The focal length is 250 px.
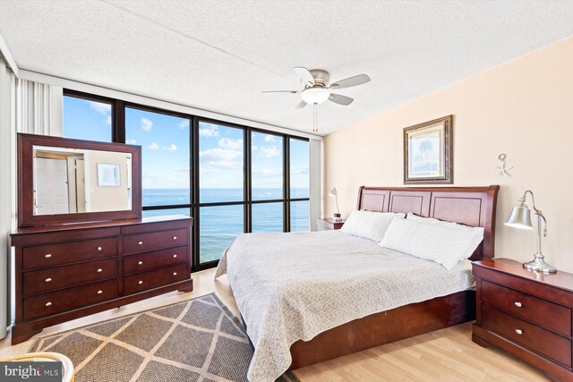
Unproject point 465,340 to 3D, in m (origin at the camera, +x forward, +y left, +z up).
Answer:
(2.19, -1.58, -1.32)

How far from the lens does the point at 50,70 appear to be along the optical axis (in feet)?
8.30

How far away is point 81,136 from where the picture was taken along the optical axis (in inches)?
119

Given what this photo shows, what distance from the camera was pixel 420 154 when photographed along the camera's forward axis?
3389 mm

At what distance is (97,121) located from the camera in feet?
10.5

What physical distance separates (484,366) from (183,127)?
14.6 feet

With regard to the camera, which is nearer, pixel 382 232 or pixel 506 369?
pixel 506 369

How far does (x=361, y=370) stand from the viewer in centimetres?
184

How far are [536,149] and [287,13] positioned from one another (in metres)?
2.50

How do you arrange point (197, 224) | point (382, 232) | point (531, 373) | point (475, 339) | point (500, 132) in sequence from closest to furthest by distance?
point (531, 373), point (475, 339), point (500, 132), point (382, 232), point (197, 224)

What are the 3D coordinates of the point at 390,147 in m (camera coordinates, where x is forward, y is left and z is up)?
(3.88, -1.63, 0.69)

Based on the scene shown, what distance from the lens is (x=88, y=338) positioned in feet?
7.27

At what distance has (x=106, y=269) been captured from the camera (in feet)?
8.60

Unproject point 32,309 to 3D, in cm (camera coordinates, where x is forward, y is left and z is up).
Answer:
(222, 227, -106)

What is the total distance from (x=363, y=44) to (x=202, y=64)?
1.51 m

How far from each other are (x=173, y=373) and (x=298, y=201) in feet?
13.2

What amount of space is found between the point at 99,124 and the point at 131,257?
180 centimetres

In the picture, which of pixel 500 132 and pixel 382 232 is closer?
pixel 500 132

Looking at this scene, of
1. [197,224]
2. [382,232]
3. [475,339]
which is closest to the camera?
[475,339]

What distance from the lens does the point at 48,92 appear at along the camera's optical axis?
2.70 m

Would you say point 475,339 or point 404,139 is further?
point 404,139

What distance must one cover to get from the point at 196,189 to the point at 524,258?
4.05 m

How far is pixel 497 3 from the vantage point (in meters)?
1.64
